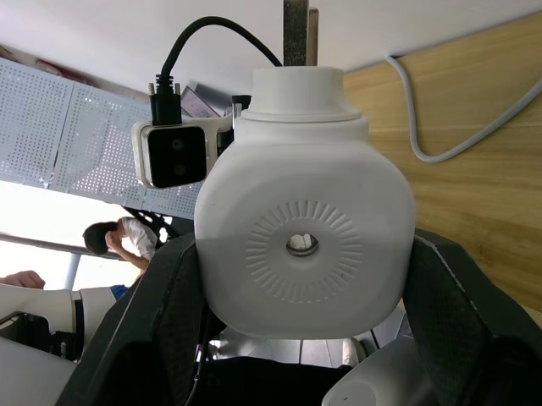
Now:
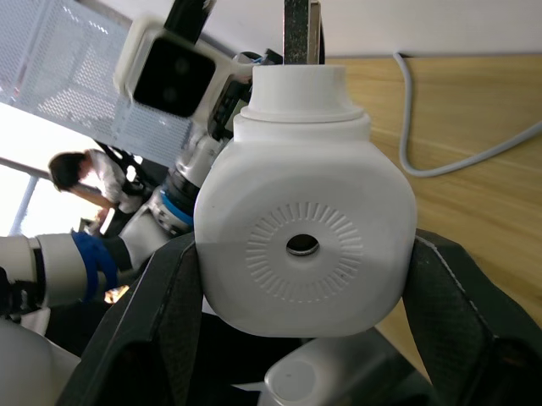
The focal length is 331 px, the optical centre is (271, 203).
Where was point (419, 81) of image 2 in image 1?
[415, 75]
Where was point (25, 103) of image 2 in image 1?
[60, 184]
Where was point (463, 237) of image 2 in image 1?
[496, 209]
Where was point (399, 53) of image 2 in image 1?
[391, 56]
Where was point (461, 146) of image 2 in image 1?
[470, 122]
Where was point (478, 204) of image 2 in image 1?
[502, 172]
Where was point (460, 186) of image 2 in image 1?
[479, 160]
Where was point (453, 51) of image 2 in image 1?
[440, 38]
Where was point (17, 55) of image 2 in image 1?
[50, 143]
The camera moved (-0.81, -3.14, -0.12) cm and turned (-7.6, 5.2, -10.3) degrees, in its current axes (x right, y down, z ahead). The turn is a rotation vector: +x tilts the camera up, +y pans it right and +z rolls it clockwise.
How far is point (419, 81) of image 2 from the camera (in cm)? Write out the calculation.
In image 1: (415, 75)
Lens distortion: small
Without the rotation = (415, 75) rotated by (7.6, -5.2, 10.3) degrees = (412, 54)
Parallax in y = 54 - 81 = -27 px
Pixels from centre = 54 - 203 = -149 px
Depth = (focal length * move down - pixels from centre * move ahead) / parallax = (331 * (-3.14) - (-149) * (-0.12)) / (-27) = (-1039.34 - 17.88) / (-27) = -1057.22 / (-27) = 39.2 cm
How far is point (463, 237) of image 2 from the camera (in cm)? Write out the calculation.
In image 1: (496, 209)
Lens distortion: small
Without the rotation = (496, 209) rotated by (7.6, -5.2, 10.3) degrees = (454, 201)
Parallax in y = 201 - 237 = -36 px
Pixels from centre = 201 - 203 = -2 px
Depth = (focal length * move down - pixels from centre * move ahead) / parallax = (331 * (-3.14) - (-2) * (-0.12)) / (-36) = (-1039.34 - 0.24) / (-36) = -1039.58 / (-36) = 28.9 cm
